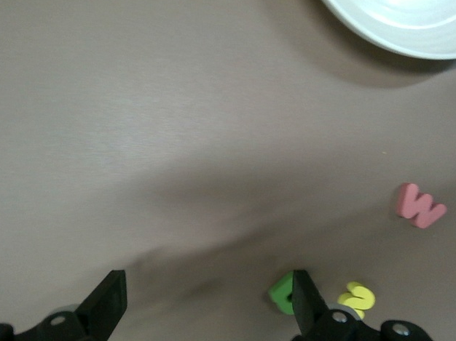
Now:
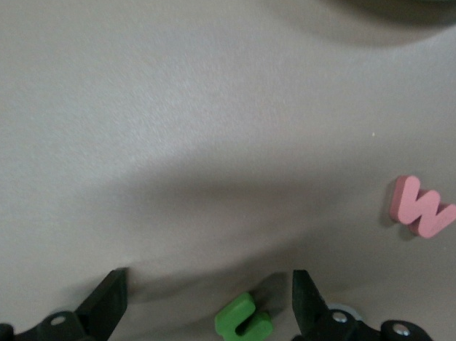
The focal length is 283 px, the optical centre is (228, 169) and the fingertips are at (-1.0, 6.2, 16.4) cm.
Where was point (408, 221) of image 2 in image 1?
[409, 216]
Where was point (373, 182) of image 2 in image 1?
[380, 186]
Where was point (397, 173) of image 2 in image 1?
[400, 180]
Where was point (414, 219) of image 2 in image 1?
[414, 215]
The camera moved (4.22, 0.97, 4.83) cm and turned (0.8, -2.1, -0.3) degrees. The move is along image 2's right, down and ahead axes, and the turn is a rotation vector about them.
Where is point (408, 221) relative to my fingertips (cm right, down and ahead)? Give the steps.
In image 1: (409, 216)
Lens distortion: small
Corrected for the turn = (409, 216) rotated by (-0.8, 2.1, 0.3) degrees = (424, 222)
Shift in x = 424 - 408 = 16 px
Pixels from centre = 424 - 228 = 196 px
Depth = (focal length × move right - pixels from centre × move ahead) / shift = (283 × 4.22 - 196 × 4.83) / 16 = (1194.26 - 946.68) / 16 = 247.58 / 16 = 15.5 cm
Right of the camera = (x - centre x) × depth / focal length = (408 - 228) × 15.5 / 283 = 9.9 cm
Down from the camera = (y - centre y) × depth / focal length = (221 - 169) × 15.5 / 283 = 2.8 cm
Offset = (right, down, depth) - fingertips = (9.9, 2.8, 15.5) - (-1.0, 6.2, 16.4) = (10.9, -3.4, -0.9) cm
Between the fingers? no
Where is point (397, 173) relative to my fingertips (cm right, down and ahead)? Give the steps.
In image 1: (400, 180)
Lens distortion: small
Corrected for the turn = (400, 180) rotated by (-0.8, 2.1, 0.3) degrees = (415, 185)
Shift in x = 415 - 397 = 18 px
Pixels from centre = 415 - 228 = 187 px
Depth = (focal length × move right - pixels from centre × move ahead) / shift = (283 × 4.22 - 187 × 4.83) / 18 = (1194.26 - 903.21) / 18 = 291.05 / 18 = 16.2 cm
Right of the camera = (x - centre x) × depth / focal length = (397 - 228) × 16.2 / 283 = 9.7 cm
Down from the camera = (y - centre y) × depth / focal length = (173 - 169) × 16.2 / 283 = 0.2 cm
Offset = (right, down, depth) - fingertips = (9.7, 0.2, 16.2) - (-1.0, 6.2, 16.4) = (10.7, -6.0, -0.2) cm
Between the fingers? no
